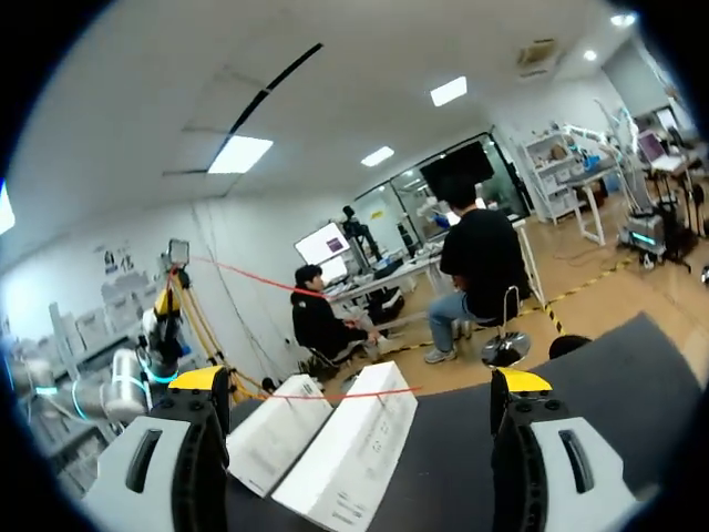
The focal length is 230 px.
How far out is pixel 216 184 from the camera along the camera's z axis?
2.451 metres

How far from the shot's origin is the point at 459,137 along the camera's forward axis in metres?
4.855

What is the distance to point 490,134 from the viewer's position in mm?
4186

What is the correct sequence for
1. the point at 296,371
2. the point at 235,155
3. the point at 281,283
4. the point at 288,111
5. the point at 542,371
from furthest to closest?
the point at 281,283 > the point at 296,371 > the point at 235,155 > the point at 288,111 > the point at 542,371

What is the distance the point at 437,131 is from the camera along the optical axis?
4.037m

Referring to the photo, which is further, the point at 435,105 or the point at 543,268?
the point at 435,105

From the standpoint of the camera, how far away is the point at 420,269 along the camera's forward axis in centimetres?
180.3

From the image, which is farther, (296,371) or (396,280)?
(296,371)

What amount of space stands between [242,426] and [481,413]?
0.423 m

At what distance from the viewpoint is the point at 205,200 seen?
8.416 feet

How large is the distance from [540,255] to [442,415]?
2.988 metres

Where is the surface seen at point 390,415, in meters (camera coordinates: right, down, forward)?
(0.044, 0.213, 0.296)

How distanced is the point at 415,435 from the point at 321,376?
7.700 feet

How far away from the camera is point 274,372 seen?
2537 millimetres

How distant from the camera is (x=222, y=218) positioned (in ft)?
8.982

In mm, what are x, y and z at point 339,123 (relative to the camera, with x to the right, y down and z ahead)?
(-273, -1909, 2590)

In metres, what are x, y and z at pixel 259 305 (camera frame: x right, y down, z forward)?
(-1.296, 0.441, 2.790)

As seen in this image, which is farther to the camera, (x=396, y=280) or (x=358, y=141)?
(x=358, y=141)

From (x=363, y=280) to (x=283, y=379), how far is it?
1692 mm

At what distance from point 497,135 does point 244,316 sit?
6048 millimetres

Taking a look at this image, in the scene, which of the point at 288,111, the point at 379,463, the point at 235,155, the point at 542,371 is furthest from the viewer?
the point at 235,155

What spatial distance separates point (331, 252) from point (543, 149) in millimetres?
4053

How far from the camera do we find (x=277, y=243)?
11.453 ft
